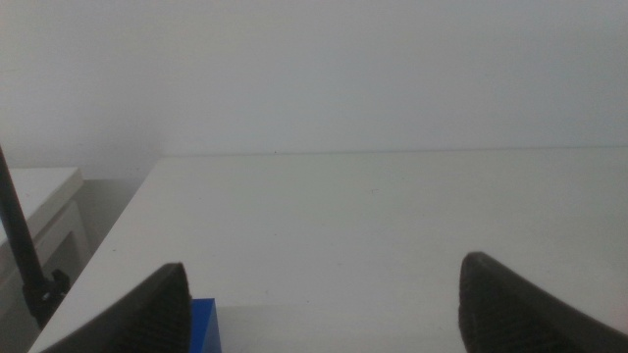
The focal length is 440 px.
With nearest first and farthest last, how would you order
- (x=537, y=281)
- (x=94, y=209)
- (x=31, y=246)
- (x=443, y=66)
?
1. (x=537, y=281)
2. (x=31, y=246)
3. (x=443, y=66)
4. (x=94, y=209)

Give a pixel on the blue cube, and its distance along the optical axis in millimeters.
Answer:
(204, 325), 283 millimeters

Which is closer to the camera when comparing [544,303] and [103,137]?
[544,303]

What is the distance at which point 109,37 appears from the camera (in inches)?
22.55

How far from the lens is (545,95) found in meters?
0.613

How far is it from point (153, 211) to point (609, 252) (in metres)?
0.483

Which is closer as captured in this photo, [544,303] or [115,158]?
[544,303]

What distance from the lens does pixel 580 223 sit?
475mm

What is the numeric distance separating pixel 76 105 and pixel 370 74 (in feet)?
1.325

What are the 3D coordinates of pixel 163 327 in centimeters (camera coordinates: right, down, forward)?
(-3.4, 3.4, 10.1)

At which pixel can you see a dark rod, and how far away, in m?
(21,244), 0.427 m

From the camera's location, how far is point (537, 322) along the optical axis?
82 mm

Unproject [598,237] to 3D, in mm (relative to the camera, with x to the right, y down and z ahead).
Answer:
(287, 62, 451)

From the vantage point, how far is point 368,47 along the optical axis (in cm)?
58.0

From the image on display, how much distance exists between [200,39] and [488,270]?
21.40 inches

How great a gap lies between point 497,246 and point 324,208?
0.188m

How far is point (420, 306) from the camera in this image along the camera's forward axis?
1.217 feet

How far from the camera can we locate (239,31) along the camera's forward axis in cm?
57.0

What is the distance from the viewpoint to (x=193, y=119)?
24.48 inches
